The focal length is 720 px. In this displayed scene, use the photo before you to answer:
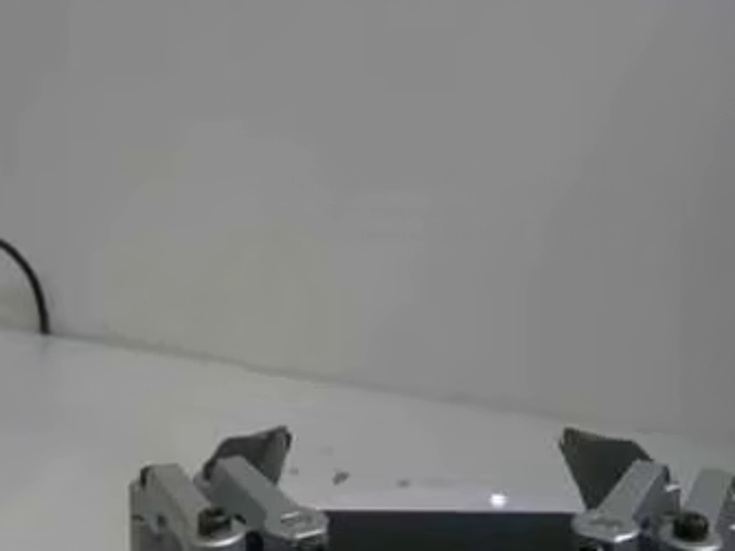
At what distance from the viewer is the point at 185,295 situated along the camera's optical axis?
60.8 cm

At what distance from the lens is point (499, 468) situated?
1.591ft

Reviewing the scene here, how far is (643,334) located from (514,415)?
11.9 cm

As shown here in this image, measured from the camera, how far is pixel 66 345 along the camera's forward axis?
61.9cm

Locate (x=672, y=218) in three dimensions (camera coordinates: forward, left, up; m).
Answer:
(0.521, -0.225, 0.042)

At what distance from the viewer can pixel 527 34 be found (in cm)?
51.3

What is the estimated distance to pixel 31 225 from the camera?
62.1 centimetres

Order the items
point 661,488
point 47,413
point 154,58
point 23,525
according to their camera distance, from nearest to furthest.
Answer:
point 661,488, point 23,525, point 47,413, point 154,58

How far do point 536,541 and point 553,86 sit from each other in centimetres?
42.3

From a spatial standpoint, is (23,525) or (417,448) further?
(417,448)

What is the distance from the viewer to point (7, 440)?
17.94 inches

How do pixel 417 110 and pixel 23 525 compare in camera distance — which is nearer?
pixel 23 525

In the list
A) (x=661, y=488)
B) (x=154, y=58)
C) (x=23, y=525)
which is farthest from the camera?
(x=154, y=58)

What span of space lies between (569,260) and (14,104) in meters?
0.467

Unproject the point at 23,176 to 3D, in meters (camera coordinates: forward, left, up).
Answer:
(0.613, 0.290, 0.083)

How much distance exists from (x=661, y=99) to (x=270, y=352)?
36.1 cm

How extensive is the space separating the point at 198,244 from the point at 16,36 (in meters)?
0.222

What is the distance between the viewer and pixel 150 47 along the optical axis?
0.568 m

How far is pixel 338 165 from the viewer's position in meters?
0.559

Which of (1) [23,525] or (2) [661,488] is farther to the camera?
(1) [23,525]

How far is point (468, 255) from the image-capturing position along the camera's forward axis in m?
0.556

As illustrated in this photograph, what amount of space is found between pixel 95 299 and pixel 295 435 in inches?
9.41

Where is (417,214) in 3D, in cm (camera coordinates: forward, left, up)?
(55.6, -3.9, 4.8)
